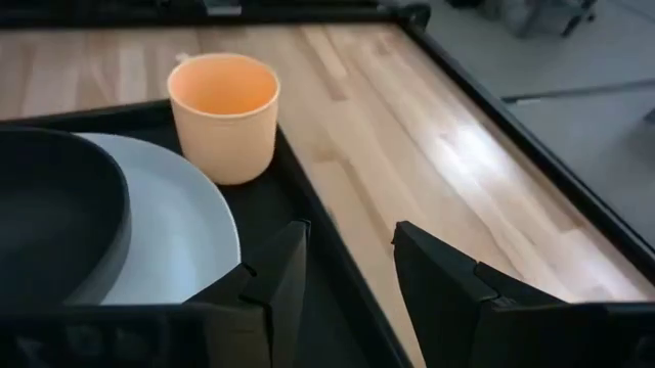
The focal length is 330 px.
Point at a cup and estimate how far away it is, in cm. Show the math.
Location: (223, 86)
Endpoints: (223, 53), (223, 183)
Apparent size = 183 - 53 = 130 px
Real size ≈ 11.3 cm
Distance from the camera = focal length × real size / apparent size = 330 × 11.3 / 130 = 28.7 cm
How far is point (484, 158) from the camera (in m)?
0.41
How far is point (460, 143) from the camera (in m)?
0.42
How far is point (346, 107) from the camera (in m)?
0.43
